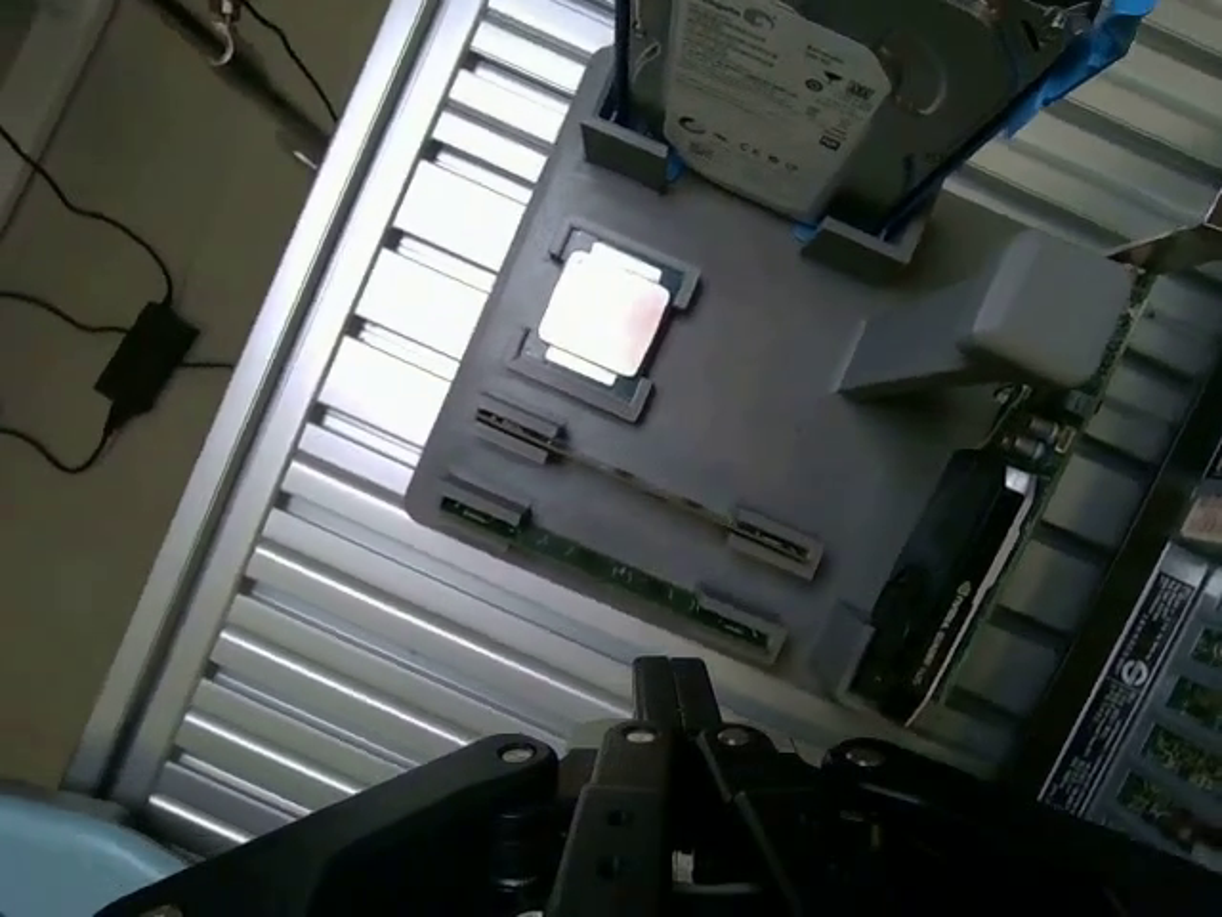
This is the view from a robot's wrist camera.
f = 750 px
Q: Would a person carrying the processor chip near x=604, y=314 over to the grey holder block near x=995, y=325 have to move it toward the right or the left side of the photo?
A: Right.
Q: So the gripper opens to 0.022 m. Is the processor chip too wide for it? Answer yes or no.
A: Yes.
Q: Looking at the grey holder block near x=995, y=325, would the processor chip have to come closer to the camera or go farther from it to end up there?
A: Closer.
